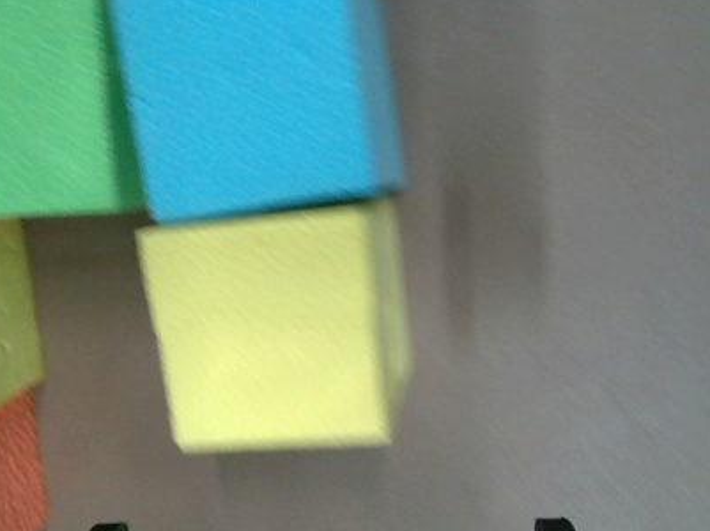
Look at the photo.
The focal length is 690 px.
From the camera's angle, does the light blue block at (255, 64) head right if it's pushed away from the green block at (11, 91)?
Answer:
yes
A person stands opposite the camera, facing it. Is 'reach right from the light blue block at (255, 64)' the right advice for getting the green block at (11, 91)?
Answer:
yes
